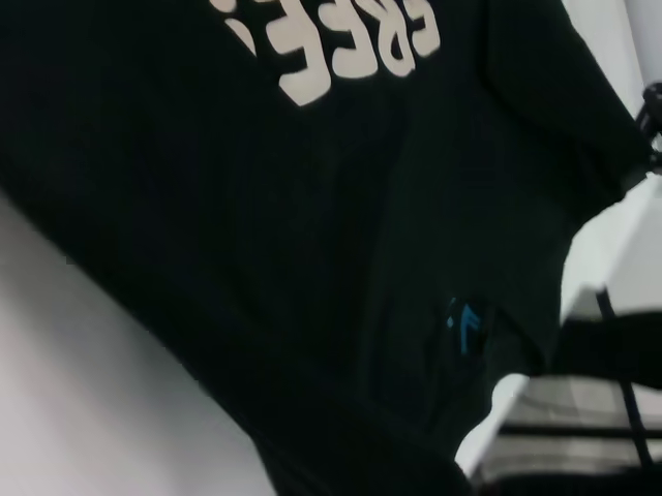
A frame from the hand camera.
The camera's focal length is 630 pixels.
Prompt: Quick one: depth of the surface at 73,383, in inches?
Response: Around 6.5 in.

Prompt: Let me know the depth of the surface at 69,326. Measure in inches.
Response: Around 6.6 in.

Prompt: How much distance separates the camera from the surface at 90,469, in inches?
Response: Around 6.5 in.

Prompt: Where along the depth axis is the surface at 44,467, counting from the camera, in inches?
Response: Around 6.2 in.

